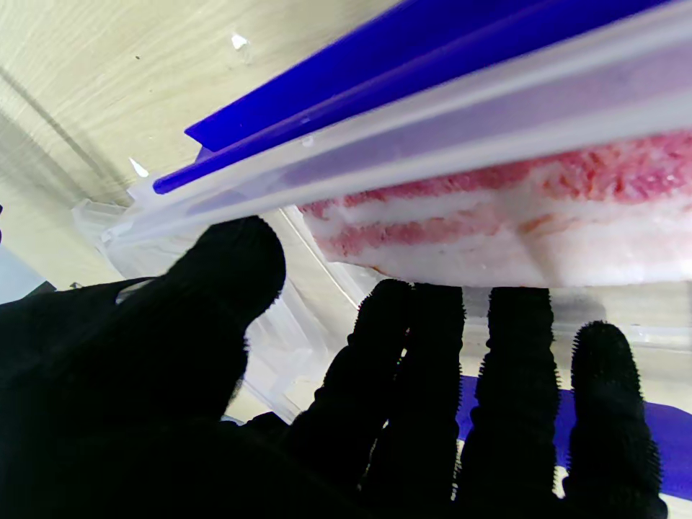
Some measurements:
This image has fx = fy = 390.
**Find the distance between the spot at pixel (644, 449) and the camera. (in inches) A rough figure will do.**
4 inches

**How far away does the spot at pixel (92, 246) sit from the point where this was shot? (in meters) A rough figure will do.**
0.35 meters

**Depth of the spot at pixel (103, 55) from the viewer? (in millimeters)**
172 millimeters

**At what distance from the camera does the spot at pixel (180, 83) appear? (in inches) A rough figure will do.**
6 inches

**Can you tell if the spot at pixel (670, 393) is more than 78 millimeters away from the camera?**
yes

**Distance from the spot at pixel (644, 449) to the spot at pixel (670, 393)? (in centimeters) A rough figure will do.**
7 centimeters

